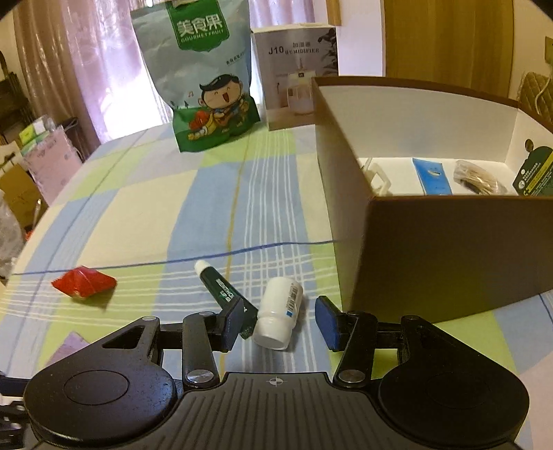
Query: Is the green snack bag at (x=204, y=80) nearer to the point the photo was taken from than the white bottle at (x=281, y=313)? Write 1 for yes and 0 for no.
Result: 0
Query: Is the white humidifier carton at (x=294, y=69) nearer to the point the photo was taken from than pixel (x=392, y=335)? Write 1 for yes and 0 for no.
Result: 0
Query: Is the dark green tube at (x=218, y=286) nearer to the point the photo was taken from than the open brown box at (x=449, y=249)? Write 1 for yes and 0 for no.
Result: 0
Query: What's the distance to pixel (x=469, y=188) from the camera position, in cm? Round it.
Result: approx. 26 centimeters
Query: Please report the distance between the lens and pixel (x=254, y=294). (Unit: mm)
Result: approx. 204 millimeters
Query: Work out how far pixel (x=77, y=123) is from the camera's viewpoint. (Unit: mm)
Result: approx. 1163 millimeters
